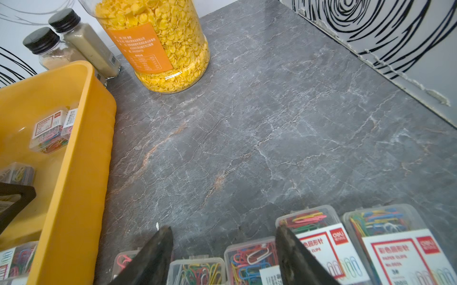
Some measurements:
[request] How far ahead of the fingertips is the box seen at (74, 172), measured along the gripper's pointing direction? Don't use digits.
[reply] seventy-two millimetres
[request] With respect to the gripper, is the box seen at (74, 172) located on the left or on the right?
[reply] left
